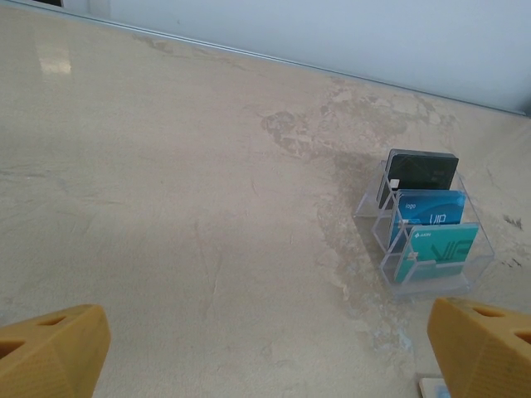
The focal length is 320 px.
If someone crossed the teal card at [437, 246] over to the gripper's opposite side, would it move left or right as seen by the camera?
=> Left.
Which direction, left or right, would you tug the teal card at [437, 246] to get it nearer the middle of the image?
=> Left.
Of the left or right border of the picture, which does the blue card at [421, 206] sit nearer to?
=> Right.
